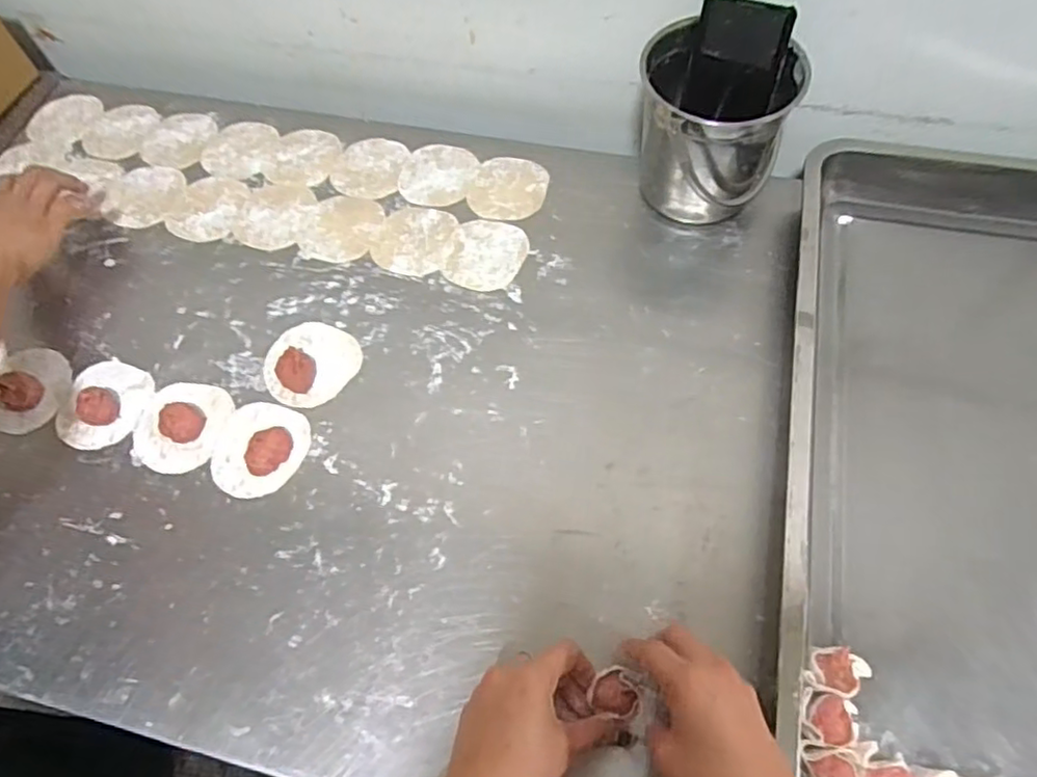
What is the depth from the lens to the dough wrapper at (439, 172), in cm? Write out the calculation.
Edge pixels: (399, 176), (474, 176)
Actual size parallel to the image plane ≈ 7.8 cm
Apparent size = 474 − 399 = 75 px
Focal length ≈ 670 px
Distance = focal length × actual size / apparent size = 670 × 7.8 / 75 = 69.7 cm
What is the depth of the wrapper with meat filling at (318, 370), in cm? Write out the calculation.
Edge pixels: (263, 364), (362, 364)
Actual size parallel to the image plane ≈ 8.8 cm
Apparent size = 362 − 263 = 99 px
Distance = focal length × actual size / apparent size = 670 × 8.8 / 99 = 59.6 cm
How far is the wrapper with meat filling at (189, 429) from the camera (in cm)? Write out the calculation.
Edge pixels: (203, 384), (157, 473)
Actual size parallel to the image plane ≈ 8.6 cm
Apparent size = √((203 − 157)² + (473 − 384)²) = 100 px
Distance = focal length × actual size / apparent size = 670 × 8.6 / 100 = 57.6 cm
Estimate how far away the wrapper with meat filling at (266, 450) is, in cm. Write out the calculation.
Edge pixels: (213, 450), (309, 450)
Actual size parallel to the image plane ≈ 8.0 cm
Apparent size = 309 − 213 = 96 px
Distance = focal length × actual size / apparent size = 670 × 8.0 / 96 = 55.8 cm
